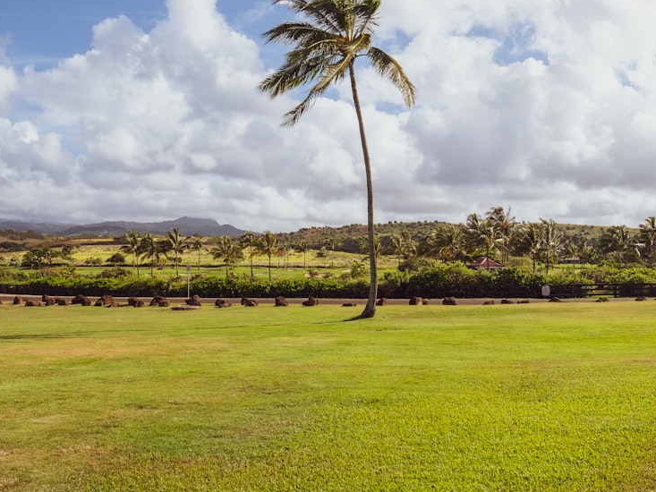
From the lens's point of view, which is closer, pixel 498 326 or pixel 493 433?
pixel 493 433

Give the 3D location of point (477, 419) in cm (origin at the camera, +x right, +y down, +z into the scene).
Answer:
(217, 251, 848)

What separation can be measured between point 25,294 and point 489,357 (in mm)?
57545

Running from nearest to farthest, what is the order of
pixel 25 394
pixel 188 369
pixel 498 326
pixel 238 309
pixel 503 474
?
pixel 503 474, pixel 25 394, pixel 188 369, pixel 498 326, pixel 238 309

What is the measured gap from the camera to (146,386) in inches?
448

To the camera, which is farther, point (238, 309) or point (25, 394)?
point (238, 309)

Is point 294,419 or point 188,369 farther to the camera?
point 188,369

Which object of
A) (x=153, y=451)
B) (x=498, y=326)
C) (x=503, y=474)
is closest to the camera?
(x=503, y=474)

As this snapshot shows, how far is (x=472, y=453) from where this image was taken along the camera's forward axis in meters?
7.19

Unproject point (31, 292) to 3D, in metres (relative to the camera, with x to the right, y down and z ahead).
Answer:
(-29.02, 4.61, 60.05)

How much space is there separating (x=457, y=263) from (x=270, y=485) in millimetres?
44809

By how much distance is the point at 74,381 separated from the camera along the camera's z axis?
1207cm

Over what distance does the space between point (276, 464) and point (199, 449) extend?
122cm

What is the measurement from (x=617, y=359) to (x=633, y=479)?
7549 mm

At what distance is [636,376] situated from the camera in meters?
10.9

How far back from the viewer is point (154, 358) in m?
15.1

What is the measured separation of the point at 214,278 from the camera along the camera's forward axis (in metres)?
50.9

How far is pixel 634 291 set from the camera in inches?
1685

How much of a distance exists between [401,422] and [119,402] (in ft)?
16.0

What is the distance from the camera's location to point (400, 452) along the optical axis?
730 cm

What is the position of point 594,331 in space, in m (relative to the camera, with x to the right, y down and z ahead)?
(8.89, 2.85, 19.25)

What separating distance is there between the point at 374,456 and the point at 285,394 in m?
3.39

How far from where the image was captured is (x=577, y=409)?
28.8 ft
